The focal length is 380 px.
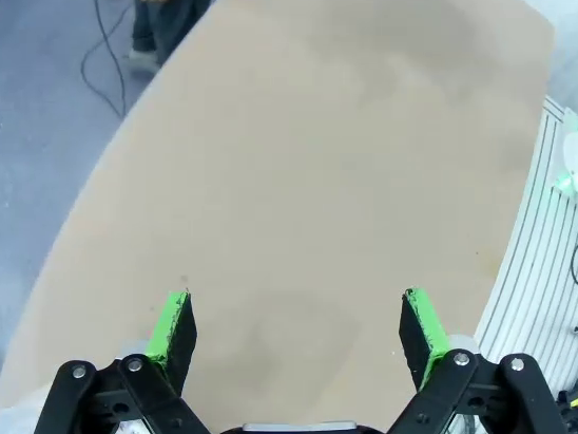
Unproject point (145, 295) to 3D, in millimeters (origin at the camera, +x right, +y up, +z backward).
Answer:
(-191, -102, -472)

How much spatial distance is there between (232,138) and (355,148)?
0.177 meters

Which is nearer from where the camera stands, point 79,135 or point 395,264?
point 395,264

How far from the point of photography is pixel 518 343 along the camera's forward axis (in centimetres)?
68.9

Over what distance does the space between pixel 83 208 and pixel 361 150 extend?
0.406 m

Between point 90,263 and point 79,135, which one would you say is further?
point 79,135

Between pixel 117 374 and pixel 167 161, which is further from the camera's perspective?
pixel 167 161

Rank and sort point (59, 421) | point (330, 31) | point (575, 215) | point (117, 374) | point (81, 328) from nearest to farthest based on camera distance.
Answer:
point (59, 421) → point (117, 374) → point (81, 328) → point (330, 31) → point (575, 215)

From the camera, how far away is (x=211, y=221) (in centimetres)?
49.9

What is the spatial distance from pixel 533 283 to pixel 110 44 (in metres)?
1.754

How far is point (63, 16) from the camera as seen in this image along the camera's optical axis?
1.441 m

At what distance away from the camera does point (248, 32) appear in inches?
22.19

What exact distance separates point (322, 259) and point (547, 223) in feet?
2.002

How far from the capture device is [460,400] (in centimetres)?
8.9

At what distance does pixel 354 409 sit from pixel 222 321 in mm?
213

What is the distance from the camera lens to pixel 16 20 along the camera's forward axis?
1.410m

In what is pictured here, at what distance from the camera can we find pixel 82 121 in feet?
4.445

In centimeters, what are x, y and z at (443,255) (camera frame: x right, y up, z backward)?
(22.2, -5.5, -51.5)

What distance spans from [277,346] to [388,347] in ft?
0.491

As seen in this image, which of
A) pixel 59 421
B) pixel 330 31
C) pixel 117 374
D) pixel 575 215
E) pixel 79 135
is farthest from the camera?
pixel 79 135

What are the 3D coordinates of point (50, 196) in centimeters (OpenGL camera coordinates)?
(-92.7, 8.0, -127.9)

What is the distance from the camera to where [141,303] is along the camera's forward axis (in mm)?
469

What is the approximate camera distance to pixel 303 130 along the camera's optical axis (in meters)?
0.536
